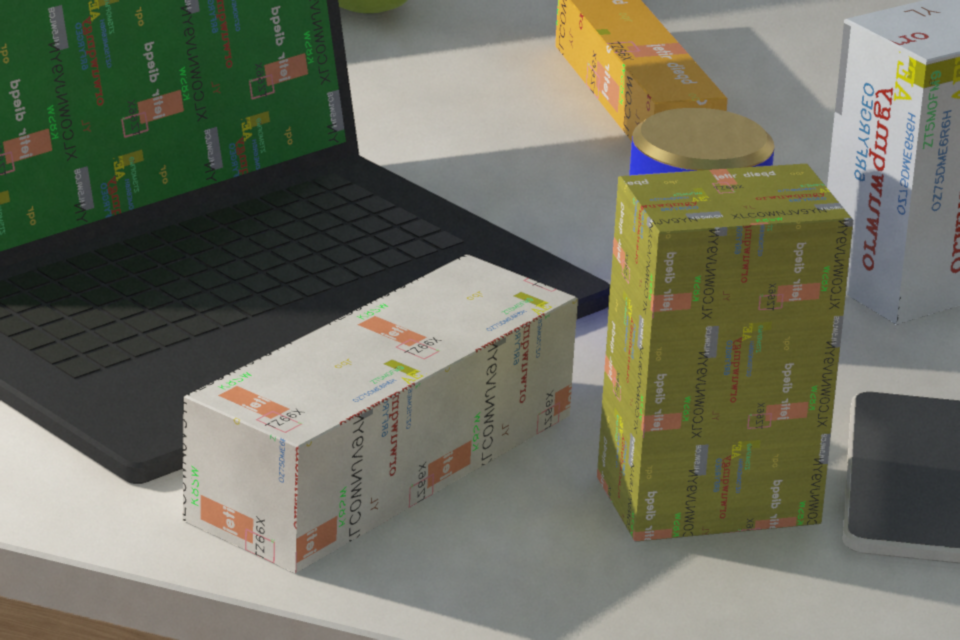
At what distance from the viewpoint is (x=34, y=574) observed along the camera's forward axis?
1.624m

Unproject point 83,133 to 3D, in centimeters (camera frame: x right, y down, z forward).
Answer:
(-21.4, -10.0, 187.8)

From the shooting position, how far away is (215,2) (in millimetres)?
1925

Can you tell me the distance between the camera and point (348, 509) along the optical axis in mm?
1629

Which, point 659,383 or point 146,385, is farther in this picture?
point 146,385

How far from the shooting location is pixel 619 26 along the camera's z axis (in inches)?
83.64

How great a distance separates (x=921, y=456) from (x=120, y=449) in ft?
1.293

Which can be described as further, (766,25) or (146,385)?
(766,25)

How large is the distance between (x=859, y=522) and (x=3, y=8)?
53.2 centimetres

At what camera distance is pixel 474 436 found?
66.75 inches

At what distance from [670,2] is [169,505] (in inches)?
28.77

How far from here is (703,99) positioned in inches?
79.96

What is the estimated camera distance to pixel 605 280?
1.902 m

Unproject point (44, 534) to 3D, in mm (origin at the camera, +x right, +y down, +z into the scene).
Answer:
(-204, 100, 1633)

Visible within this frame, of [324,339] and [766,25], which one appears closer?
[324,339]

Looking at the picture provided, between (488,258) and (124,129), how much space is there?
210 mm

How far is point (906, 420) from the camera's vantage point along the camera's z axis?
175.7cm
